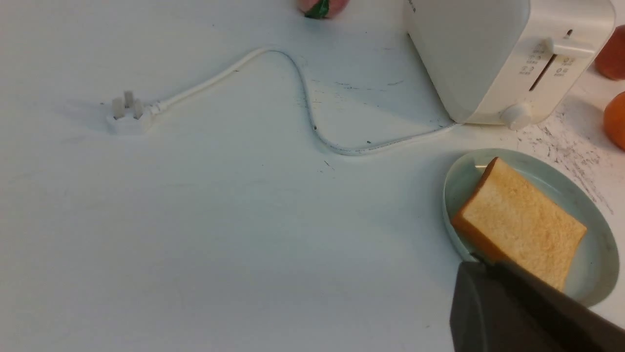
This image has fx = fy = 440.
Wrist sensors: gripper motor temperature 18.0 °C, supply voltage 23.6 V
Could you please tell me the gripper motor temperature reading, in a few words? 18.0 °C
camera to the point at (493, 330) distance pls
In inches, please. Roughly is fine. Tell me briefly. 3 in or so.
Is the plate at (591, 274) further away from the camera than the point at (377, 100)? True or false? False
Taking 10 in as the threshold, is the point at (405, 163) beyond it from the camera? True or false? True
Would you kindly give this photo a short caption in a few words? Toast on a plate beside an unplugged toaster
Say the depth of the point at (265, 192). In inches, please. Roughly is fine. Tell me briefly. 16 in or so.
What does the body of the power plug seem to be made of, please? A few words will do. Hard plastic
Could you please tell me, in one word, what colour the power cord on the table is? White
